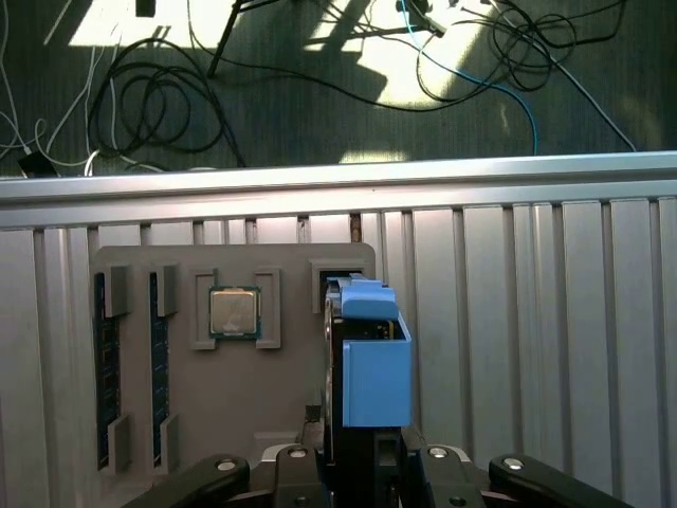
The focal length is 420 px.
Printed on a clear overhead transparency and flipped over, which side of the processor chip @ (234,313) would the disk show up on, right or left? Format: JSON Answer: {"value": "left"}
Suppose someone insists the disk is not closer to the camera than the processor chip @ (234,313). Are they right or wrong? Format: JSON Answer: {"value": "wrong"}
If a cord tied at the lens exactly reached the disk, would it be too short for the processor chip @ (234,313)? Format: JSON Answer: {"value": "yes"}
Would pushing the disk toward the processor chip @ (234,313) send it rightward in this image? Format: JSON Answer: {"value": "no"}
